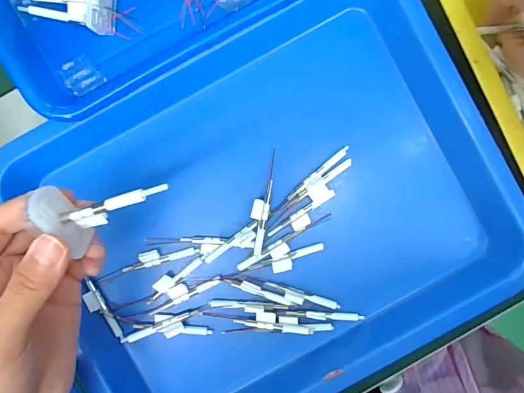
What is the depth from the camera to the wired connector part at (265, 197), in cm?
29.2
